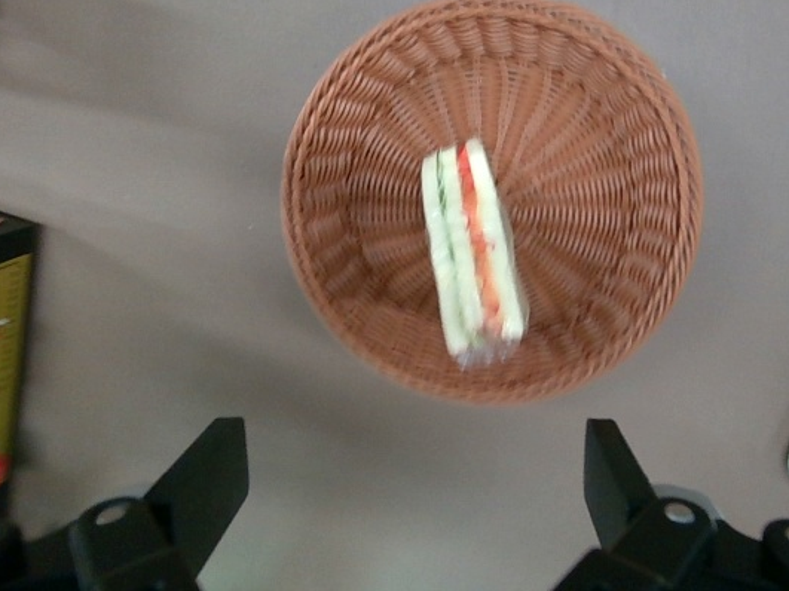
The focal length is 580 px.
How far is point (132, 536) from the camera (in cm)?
9.8
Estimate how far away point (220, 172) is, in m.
0.459
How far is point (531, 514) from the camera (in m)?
0.529
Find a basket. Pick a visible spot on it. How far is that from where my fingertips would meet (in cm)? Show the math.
Where the fingertips would meet: pixel (420, 426), depth ≈ 16.3 cm
Basket: pixel (608, 118), depth ≈ 42.4 cm
Ahead = object depth − fingertip depth = 42.4 − 16.3 = 26.1 cm
Right of the fingertips ≈ 11.9 cm
Down from the fingertips ≈ -14.4 cm
Total distance = √(ahead² + right² + down²) = √(26.1² + 11.9² + (-14.4)²) = 32.1 cm
